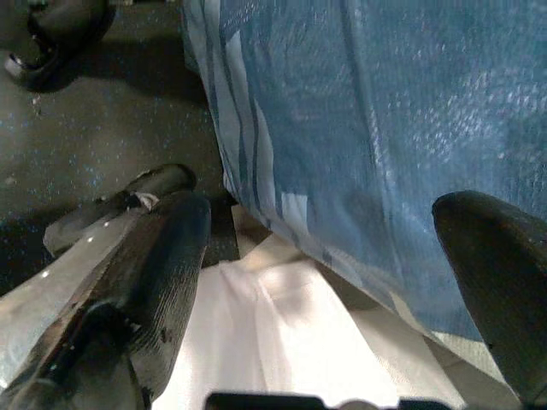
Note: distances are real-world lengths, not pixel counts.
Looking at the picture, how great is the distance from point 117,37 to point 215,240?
383 millimetres

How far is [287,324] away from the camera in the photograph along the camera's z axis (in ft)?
1.016

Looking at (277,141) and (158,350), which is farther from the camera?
(277,141)

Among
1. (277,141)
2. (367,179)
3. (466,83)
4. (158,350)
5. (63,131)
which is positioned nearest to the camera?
(158,350)

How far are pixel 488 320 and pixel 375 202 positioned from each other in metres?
0.112

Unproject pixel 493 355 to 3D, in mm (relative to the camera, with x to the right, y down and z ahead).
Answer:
(50, 35, 79)

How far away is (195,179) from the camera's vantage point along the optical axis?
62.8 cm

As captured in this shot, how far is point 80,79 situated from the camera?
0.552 metres

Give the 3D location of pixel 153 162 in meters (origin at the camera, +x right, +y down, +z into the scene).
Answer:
(-0.211, -0.068, 0.603)

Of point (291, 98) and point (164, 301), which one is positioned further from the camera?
point (291, 98)

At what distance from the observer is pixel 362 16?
15.9cm

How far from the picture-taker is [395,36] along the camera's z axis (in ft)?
0.493

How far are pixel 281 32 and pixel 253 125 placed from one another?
0.105 metres

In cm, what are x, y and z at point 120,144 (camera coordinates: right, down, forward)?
(-25.9, -9.6, 58.3)

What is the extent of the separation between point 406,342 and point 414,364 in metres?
0.026

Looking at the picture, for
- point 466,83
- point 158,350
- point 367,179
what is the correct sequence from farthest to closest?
point 367,179, point 466,83, point 158,350

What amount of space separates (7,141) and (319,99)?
57.1 centimetres

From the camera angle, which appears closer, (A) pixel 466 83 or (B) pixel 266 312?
(A) pixel 466 83

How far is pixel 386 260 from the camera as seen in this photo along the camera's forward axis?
0.662ft

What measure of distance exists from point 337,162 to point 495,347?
0.448 ft

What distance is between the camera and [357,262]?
24.0cm

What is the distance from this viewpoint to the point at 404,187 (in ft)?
0.558

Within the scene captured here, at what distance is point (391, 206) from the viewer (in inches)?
7.10
